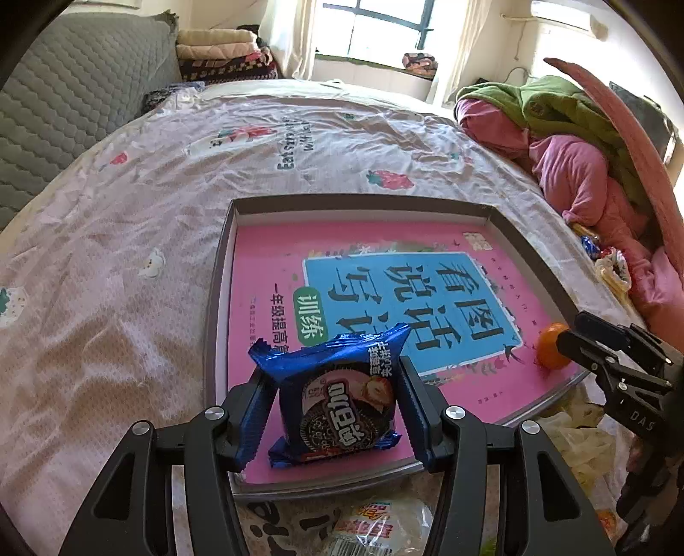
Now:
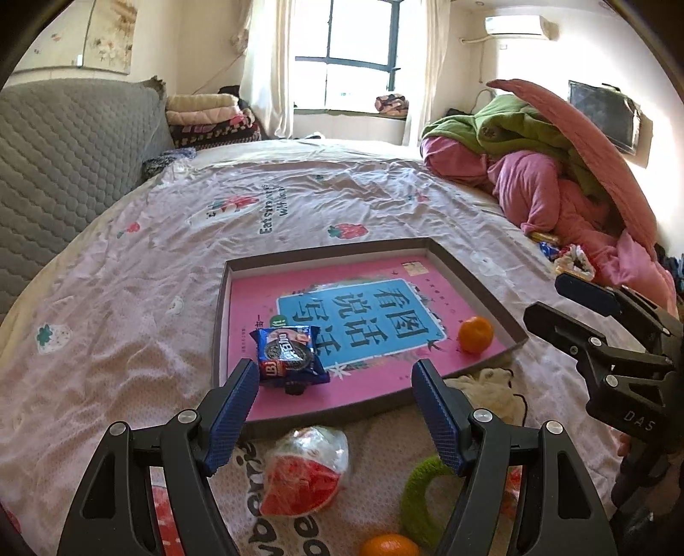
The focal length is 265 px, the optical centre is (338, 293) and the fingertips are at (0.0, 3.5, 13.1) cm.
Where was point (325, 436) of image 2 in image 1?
[404, 522]
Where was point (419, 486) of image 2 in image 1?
out of view
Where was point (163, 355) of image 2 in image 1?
[130, 345]
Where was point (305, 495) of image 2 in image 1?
out of view
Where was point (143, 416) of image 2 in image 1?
[106, 438]
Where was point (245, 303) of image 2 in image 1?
[255, 262]
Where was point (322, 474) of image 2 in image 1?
out of view
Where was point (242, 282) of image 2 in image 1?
[252, 231]
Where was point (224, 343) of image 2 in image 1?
[222, 327]
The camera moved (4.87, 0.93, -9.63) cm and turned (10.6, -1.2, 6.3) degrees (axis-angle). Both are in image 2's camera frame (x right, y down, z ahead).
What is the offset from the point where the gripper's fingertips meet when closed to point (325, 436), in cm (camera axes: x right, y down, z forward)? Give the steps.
Match in image 1: (404, 522)
Lens distortion: too large to triangulate
Depth ≈ 15.1 cm
Right of the camera ≈ -0.8 cm
Down from the camera ≈ 9.1 cm
From the fingertips = (right, down, depth) - fingertips = (-0.8, 9.1, 15.1) - (0.0, 3.5, 13.1) = (-0.8, 5.6, 2.0) cm
Between the fingers? no
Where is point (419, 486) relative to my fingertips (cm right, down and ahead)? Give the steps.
Match in image 1: out of view, so can't triangulate
Depth ≈ 13.1 cm
Right of the camera ≈ 5.2 cm
Down from the camera ≈ 12.4 cm
From the fingertips = (right, down, depth) - fingertips = (5.2, 12.4, 13.1) - (0.0, 3.5, 13.1) = (5.2, 8.9, 0.0) cm
Between the fingers? no
